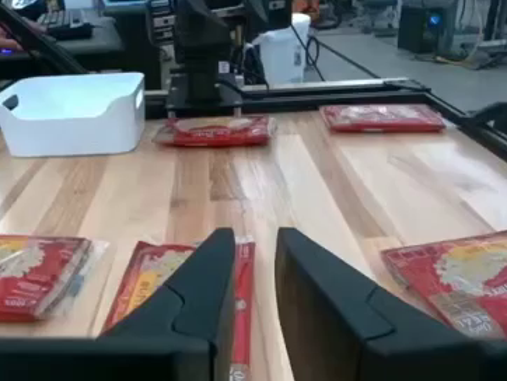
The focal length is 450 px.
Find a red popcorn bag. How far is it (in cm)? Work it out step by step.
Position in the image: (349, 118)
Edge pixels: (324, 118), (440, 118)
Apparent size = 440 - 324 = 116 px
True size ≈ 16.9 cm
Distance = focal length · true size / apparent size = 450 · 16.9 / 116 = 65.6 cm
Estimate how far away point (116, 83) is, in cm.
72.7
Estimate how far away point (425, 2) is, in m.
4.385
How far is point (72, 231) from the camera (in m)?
0.450
